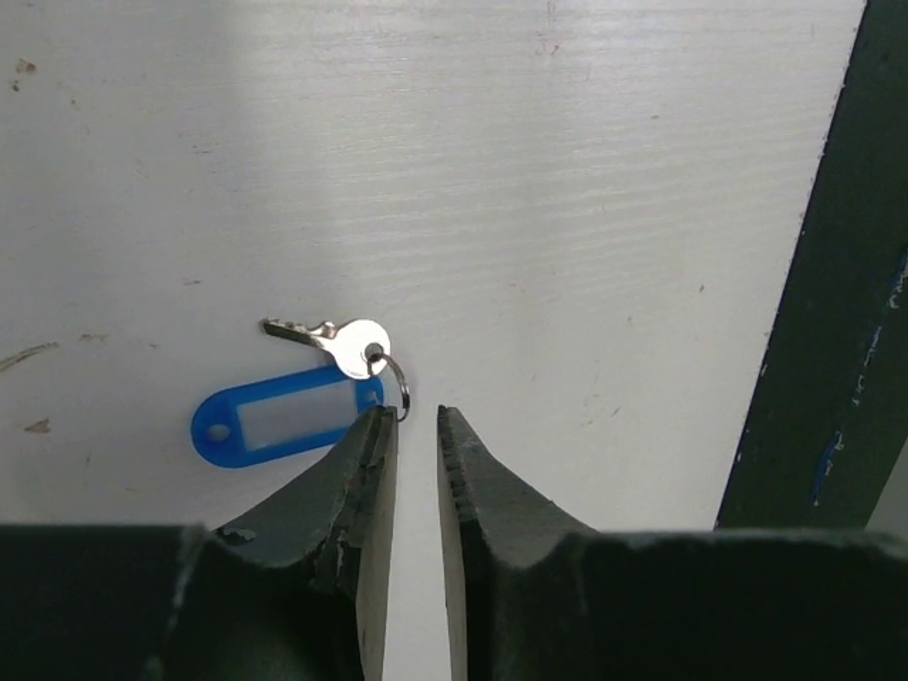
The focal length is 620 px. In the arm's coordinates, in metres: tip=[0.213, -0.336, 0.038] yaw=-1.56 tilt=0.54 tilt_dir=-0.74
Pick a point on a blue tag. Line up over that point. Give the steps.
Blue tag: pixel (270, 419)
Where the gripper would land: (388, 380)
Error right in the image ≈ -0.032 m
Error up in the image ≈ -0.005 m
Image right, in the arm's axes = (cos(yaw), sin(yaw)) = (cos(-1.56), sin(-1.56)) = (0.011, -1.000)
Image up, in the arm's axes = (-sin(yaw), cos(yaw)) = (1.000, 0.011)
Move = error right × image right + error up × image up = -0.032 × (0.011, -1.000) + (-0.005) × (1.000, 0.011) = (-0.005, 0.032) m
Goal = tip + move = (0.213, -0.336) + (-0.005, 0.032) = (0.208, -0.304) m
Length of the move = √((-0.005)² + 0.032²) = 0.032 m
Lined up to begin with (within 0.02 m)? 0.032 ≥ 0.02, so no
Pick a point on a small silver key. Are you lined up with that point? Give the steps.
Small silver key: pixel (345, 341)
Where the gripper would land: (388, 380)
Error right in the image ≈ -0.012 m
Error up in the image ≈ 0.014 m
Image right, in the arm's axes = (cos(yaw), sin(yaw)) = (cos(-1.56), sin(-1.56)) = (0.011, -1.000)
Image up, in the arm's axes = (-sin(yaw), cos(yaw)) = (1.000, 0.011)
Move = error right × image right + error up × image up = -0.012 × (0.011, -1.000) + 0.014 × (1.000, 0.011) = (0.014, 0.012) m
Goal = tip + move = (0.213, -0.336) + (0.014, 0.012) = (0.227, -0.324) m
Length of the move = √(0.014² + 0.012²) = 0.018 m
Lined up (within 0.02 m)? 0.018 < 0.02, so yes
